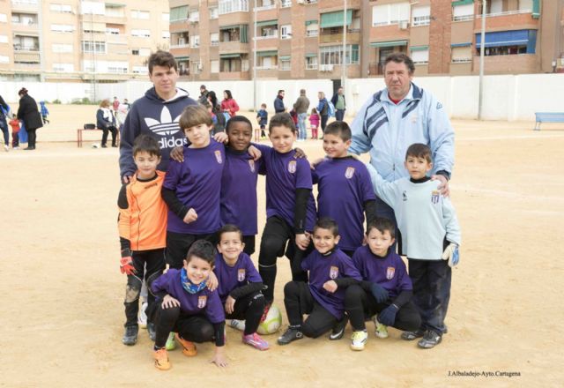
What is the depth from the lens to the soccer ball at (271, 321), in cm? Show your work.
Edges: (276, 305), (258, 333)
Real size parallel to the image plane ~ 28.1 cm
Size in pixels = sqrt((276 - 258)**2 + (333 - 305)**2) = 33 px
Focal length ~ 620 px
Depth = focal length * real size / size in pixels = 620 * 28.1 / 33 = 527.9 cm
